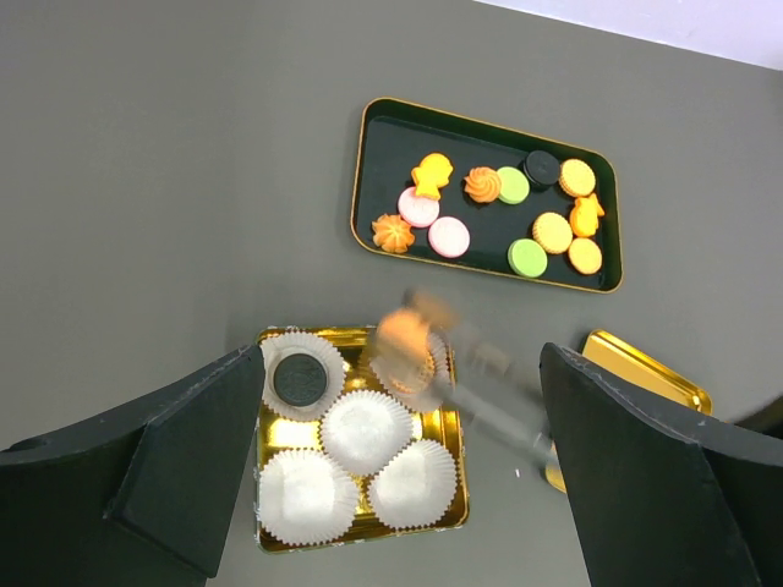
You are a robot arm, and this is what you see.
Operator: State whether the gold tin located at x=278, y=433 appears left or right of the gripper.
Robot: left
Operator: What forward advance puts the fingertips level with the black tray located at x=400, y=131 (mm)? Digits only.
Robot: 401
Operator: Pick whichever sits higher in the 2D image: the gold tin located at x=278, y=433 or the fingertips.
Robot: the fingertips
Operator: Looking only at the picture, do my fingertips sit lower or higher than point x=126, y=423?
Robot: higher
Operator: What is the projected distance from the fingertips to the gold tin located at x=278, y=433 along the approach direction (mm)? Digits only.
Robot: 86
